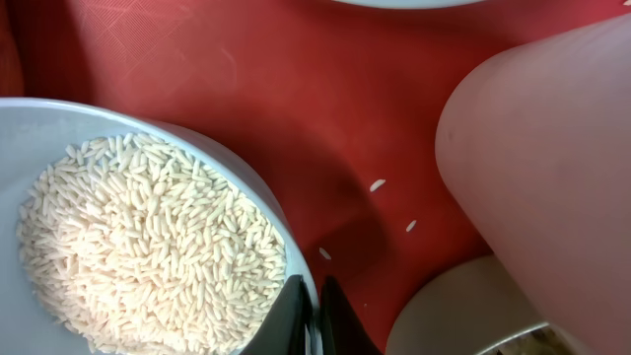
In this image, the depth of the spot at (192, 113) is roughly 10.7 cm.
The scene depth at the spot at (254, 311) is 11.6 cm.
Relative to the camera, the spot at (17, 313) sits at a depth of 11.0 cm.
